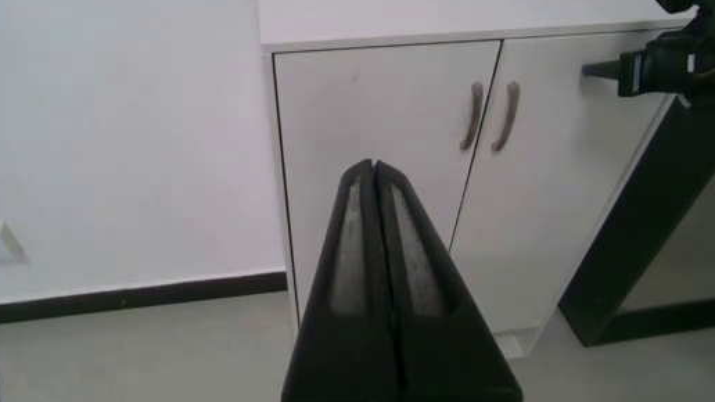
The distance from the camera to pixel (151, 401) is 108.9 cm.
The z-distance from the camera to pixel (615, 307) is 109.4 cm.
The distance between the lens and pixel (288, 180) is 63.8 cm.
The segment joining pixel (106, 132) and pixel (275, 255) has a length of 53.1 cm.
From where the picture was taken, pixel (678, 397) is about 118.8 cm away.
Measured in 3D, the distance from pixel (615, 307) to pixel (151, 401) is 113.9 cm.
